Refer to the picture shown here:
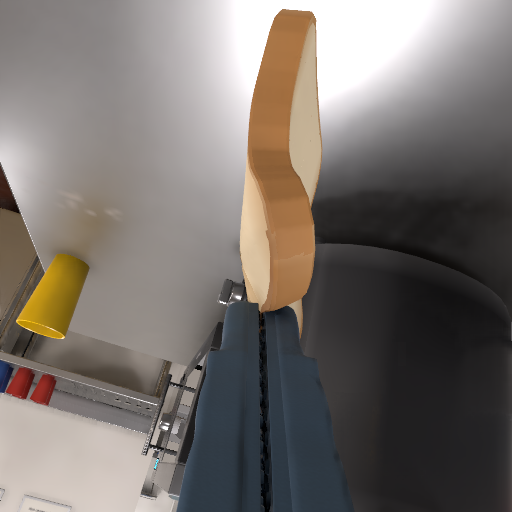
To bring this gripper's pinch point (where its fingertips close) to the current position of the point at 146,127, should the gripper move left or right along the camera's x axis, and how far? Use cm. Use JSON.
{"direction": "left", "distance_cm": 9.9}

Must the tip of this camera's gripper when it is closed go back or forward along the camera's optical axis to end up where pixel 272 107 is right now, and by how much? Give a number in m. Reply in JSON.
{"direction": "back", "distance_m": 0.019}

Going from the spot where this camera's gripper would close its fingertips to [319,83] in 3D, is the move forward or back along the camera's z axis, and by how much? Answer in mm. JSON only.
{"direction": "forward", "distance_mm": 157}

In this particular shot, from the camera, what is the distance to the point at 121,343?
47.11 inches

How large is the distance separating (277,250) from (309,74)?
92 millimetres

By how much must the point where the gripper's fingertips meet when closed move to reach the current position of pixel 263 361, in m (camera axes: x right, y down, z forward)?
(0.001, 0.006, -0.035)

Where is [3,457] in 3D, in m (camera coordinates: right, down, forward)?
(-1.343, 1.072, 2.449)

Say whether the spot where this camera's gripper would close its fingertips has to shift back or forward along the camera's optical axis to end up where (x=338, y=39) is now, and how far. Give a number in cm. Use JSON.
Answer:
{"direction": "forward", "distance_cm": 12.4}

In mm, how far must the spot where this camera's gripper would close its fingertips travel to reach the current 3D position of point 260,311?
13

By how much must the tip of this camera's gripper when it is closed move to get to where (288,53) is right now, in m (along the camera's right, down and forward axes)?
(0.010, -0.094, -0.009)

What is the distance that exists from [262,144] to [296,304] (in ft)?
0.299

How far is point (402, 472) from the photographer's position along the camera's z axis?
37.0 cm

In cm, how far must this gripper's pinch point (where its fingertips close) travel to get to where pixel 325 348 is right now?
26.9

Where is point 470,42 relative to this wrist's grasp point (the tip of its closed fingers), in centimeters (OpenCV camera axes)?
(12.5, -15.1, 10.5)

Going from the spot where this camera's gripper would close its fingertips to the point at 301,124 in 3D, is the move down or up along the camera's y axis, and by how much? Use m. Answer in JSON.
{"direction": "up", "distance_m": 0.078}

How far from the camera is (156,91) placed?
1.209 feet

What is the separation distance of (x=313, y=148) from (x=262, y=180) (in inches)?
3.99

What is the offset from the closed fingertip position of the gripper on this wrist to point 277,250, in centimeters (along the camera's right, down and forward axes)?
(0.5, -2.6, -3.9)

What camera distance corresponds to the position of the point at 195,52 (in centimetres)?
32.6

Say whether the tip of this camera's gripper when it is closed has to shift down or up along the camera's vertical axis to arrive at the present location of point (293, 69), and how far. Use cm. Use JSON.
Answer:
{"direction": "up", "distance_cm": 8.7}
